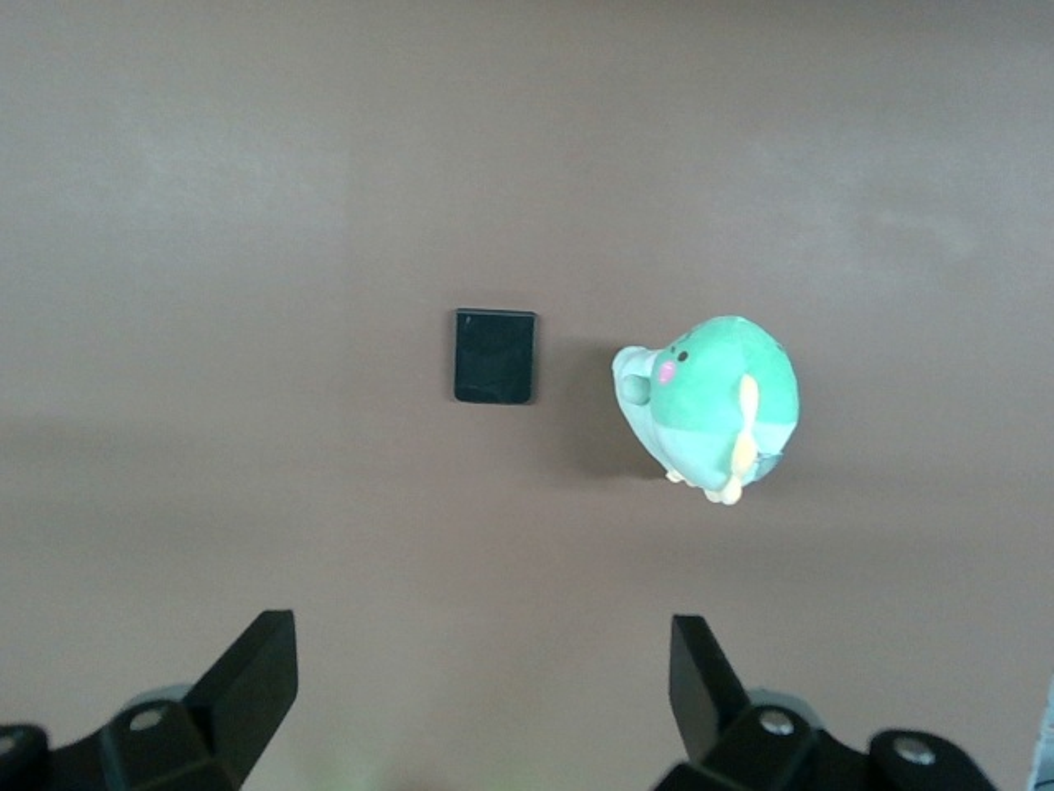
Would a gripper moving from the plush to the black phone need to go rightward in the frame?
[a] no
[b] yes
a
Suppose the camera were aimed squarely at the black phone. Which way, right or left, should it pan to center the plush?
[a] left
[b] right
b
